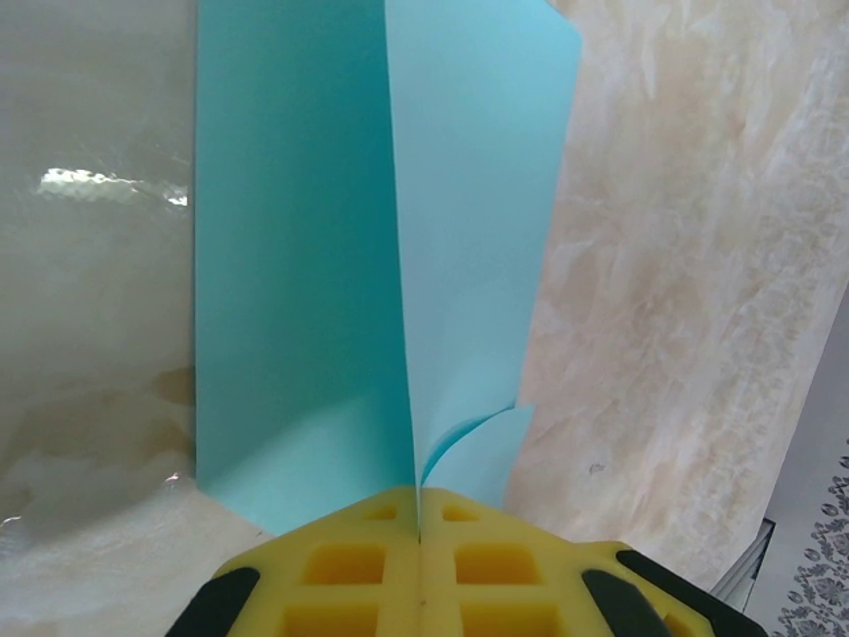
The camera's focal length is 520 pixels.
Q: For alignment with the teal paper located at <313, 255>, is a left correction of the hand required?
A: Yes
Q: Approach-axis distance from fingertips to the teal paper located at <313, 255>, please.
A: Approximately 24 millimeters
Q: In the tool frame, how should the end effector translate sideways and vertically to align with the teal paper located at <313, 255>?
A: Left 20 millimeters and up 41 millimeters
